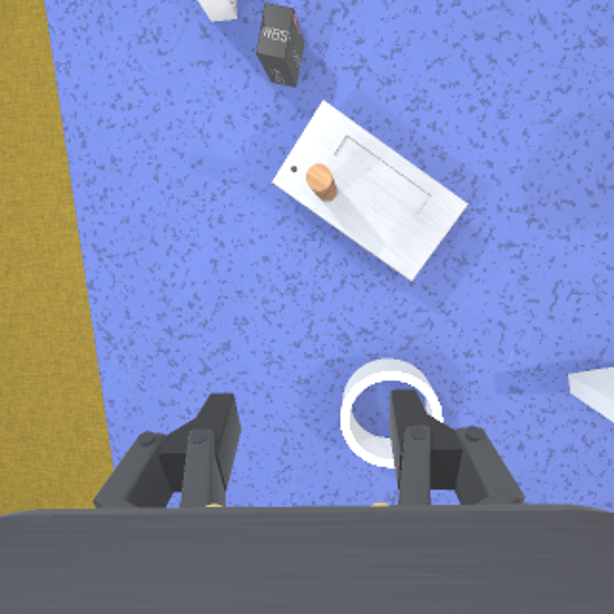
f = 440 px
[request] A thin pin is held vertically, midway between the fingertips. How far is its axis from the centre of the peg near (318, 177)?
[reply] ~0.10 m
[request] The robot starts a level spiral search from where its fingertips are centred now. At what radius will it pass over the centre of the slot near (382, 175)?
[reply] ~0.12 m
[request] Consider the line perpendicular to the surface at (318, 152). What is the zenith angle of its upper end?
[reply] ~0 deg
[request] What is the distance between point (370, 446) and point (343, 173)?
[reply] ~0.25 m
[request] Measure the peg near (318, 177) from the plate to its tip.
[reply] ~0.07 m
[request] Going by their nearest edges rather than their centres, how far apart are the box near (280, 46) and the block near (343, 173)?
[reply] ~0.04 m
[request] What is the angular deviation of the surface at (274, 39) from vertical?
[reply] ~90 deg
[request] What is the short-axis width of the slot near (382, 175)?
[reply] ~0.02 m
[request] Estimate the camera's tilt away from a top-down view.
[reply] ~10 deg
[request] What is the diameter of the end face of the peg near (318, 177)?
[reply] ~0.02 m
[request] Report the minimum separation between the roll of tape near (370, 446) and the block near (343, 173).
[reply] ~0.08 m
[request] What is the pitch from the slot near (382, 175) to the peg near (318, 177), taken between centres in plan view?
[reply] ~0.05 m
